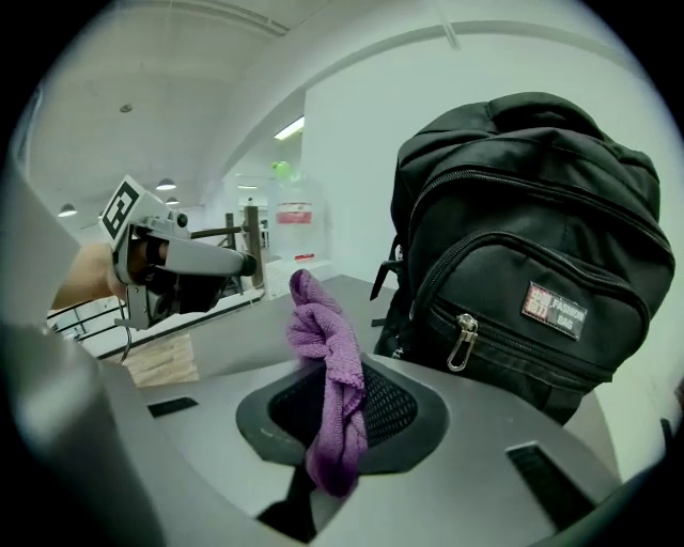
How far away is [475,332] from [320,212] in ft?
2.774

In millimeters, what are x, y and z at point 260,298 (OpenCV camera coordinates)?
(-1195, 341, 2111)

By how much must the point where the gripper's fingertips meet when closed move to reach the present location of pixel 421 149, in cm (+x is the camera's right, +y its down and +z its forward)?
(7.5, -16.5, 0.7)

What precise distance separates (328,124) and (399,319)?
3.724 feet

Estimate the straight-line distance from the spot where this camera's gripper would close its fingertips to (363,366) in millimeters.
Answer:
27

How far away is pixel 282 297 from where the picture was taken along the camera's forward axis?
0.677 m

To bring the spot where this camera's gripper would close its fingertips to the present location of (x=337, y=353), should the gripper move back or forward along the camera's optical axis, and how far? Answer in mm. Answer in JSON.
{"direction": "back", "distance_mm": 25}

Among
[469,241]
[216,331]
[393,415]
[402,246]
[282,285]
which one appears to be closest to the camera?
[393,415]

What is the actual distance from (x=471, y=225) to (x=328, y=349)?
0.119 meters

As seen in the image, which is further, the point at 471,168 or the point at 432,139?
the point at 432,139

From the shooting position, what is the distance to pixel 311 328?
0.310 feet

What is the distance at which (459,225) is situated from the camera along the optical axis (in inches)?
3.64

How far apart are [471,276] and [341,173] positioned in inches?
35.95

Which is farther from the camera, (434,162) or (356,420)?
(434,162)

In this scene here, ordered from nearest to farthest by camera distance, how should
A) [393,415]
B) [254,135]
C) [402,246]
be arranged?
[393,415] → [402,246] → [254,135]

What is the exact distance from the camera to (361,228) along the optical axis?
807 millimetres

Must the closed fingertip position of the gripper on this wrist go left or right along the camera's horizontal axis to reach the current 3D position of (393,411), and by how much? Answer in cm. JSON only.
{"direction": "right", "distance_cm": 3.1}

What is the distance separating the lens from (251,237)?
194.8 centimetres

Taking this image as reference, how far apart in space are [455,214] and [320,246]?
2.696 feet

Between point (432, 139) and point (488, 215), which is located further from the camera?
point (432, 139)

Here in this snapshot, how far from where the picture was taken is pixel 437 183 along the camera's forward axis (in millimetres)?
90

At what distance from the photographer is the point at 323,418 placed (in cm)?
7.9

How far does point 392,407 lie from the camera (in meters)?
0.064

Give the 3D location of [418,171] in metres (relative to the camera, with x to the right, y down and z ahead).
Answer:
(0.062, -0.087, 0.115)

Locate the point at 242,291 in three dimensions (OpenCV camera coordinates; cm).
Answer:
(-150.2, 24.3, 211.7)

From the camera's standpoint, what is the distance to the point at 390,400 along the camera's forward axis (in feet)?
0.216

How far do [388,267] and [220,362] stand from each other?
18.16 inches
